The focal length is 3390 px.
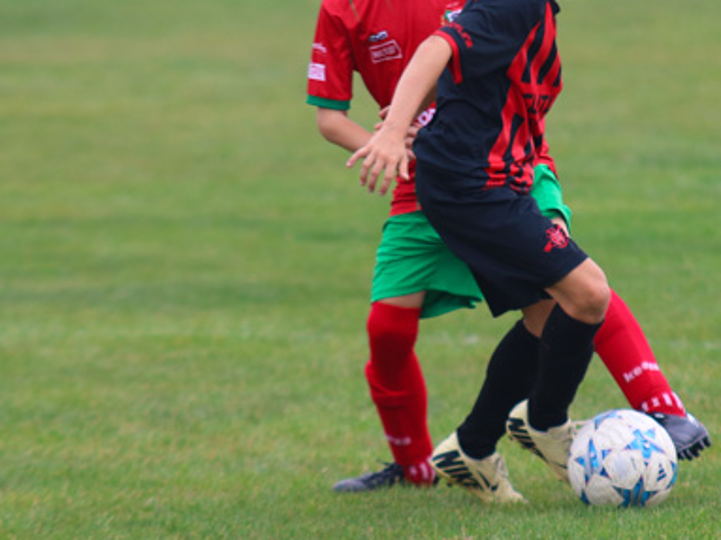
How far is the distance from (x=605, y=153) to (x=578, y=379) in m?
12.4

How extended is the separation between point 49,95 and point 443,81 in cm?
1925

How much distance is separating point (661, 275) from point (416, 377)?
228 inches

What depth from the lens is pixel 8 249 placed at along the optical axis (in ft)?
60.6

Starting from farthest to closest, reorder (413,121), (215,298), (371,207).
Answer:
(371,207) > (215,298) > (413,121)

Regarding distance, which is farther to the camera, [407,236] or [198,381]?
[198,381]

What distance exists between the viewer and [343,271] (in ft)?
55.6

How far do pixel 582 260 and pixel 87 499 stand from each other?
2008mm

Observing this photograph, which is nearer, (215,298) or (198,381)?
(198,381)

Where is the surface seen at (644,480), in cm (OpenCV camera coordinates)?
(78, 58, 925)

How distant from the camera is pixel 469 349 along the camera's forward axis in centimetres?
1411

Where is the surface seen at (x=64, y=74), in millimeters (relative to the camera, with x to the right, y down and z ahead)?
(-2619, -1734, 30154)

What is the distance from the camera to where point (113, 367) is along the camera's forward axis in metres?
13.9

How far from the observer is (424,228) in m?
9.79

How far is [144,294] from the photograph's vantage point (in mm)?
16404

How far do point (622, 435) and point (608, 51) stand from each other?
20.8 m

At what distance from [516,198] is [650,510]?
94 centimetres

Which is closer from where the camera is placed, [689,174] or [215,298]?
[215,298]

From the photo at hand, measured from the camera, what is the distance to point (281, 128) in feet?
82.3

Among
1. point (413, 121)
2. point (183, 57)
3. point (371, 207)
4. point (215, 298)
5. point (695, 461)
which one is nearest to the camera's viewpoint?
point (413, 121)

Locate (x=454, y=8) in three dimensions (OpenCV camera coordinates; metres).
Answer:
(0.27, -0.76, 9.82)

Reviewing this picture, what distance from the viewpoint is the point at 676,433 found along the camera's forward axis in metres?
9.52

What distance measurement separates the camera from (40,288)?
16.8 metres
